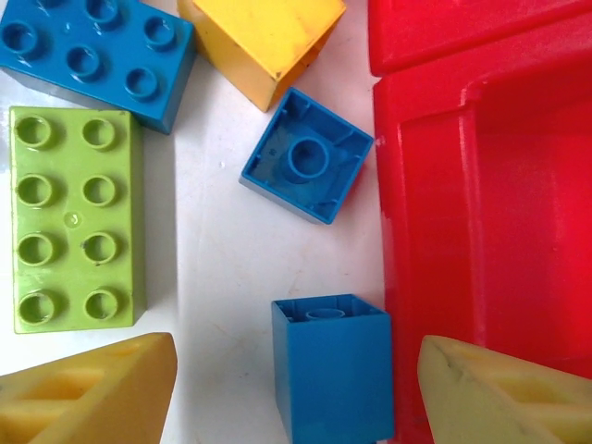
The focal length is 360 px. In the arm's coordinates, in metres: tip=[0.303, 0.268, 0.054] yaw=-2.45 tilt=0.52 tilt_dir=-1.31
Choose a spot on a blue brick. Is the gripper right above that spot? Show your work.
Blue brick: pixel (331, 339)
Where the gripper would land: (290, 338)
Gap right in the picture: about 0.013 m
Gap up in the picture: about -0.002 m
Picture right, in the arm's axes = (cos(yaw), sin(yaw)) = (cos(-2.45), sin(-2.45)) = (-0.770, -0.638)
Picture up, in the arm's axes = (-sin(yaw), cos(yaw)) = (0.638, -0.770)
Move = gap right * picture right + gap up * picture up = 0.013 * (-0.770, -0.638) + (-0.002) * (0.638, -0.770) = (-0.011, -0.007) m
Target = tip + move = (0.303, 0.268) + (-0.011, -0.007) = (0.292, 0.261) m
Length of the move = sqrt((-0.011)^2 + (-0.007)^2) = 0.013 m
Lined up (within 0.02 m)? 0.013 < 0.02, so yes
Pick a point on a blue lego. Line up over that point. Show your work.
Blue lego: pixel (122, 55)
Where the gripper would land: (290, 338)
Gap right in the picture: about -0.048 m
Gap up in the picture: about 0.081 m
Picture right, in the arm's axes = (cos(yaw), sin(yaw)) = (cos(-2.45), sin(-2.45)) = (-0.770, -0.638)
Picture up, in the arm's axes = (-sin(yaw), cos(yaw)) = (0.638, -0.770)
Move = gap right * picture right + gap up * picture up = -0.048 * (-0.770, -0.638) + 0.081 * (0.638, -0.770) = (0.089, -0.032) m
Target = tip + move = (0.303, 0.268) + (0.089, -0.032) = (0.392, 0.236) m
Length of the move = sqrt(0.089^2 + (-0.032)^2) = 0.095 m
Lined up before moving (within 0.02 m)? 0.095 >= 0.02, so no
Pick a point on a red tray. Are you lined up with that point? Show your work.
Red tray: pixel (472, 247)
Where the gripper would land: (290, 338)
Gap right in the picture: about 0.048 m
Gap up in the picture: about 0.027 m
Picture right, in the arm's axes = (cos(yaw), sin(yaw)) = (cos(-2.45), sin(-2.45)) = (-0.770, -0.638)
Picture up, in the arm's axes = (-sin(yaw), cos(yaw)) = (0.638, -0.770)
Move = gap right * picture right + gap up * picture up = 0.048 * (-0.770, -0.638) + 0.027 * (0.638, -0.770) = (-0.020, -0.051) m
Target = tip + move = (0.303, 0.268) + (-0.020, -0.051) = (0.283, 0.217) m
Length of the move = sqrt((-0.020)^2 + (-0.051)^2) = 0.055 m
Lined up (within 0.02 m)? 0.055 >= 0.02, so no
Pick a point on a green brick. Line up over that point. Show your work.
Green brick: pixel (77, 180)
Where the gripper would land: (290, 338)
Gap right in the picture: about -0.060 m
Gap up in the picture: about 0.045 m
Picture right, in the arm's axes = (cos(yaw), sin(yaw)) = (cos(-2.45), sin(-2.45)) = (-0.770, -0.638)
Picture up, in the arm's axes = (-sin(yaw), cos(yaw)) = (0.638, -0.770)
Move = gap right * picture right + gap up * picture up = -0.060 * (-0.770, -0.638) + 0.045 * (0.638, -0.770) = (0.075, 0.004) m
Target = tip + move = (0.303, 0.268) + (0.075, 0.004) = (0.378, 0.272) m
Length of the move = sqrt(0.075^2 + 0.004^2) = 0.075 m
Lined up before moving (within 0.02 m)? 0.075 >= 0.02, so no
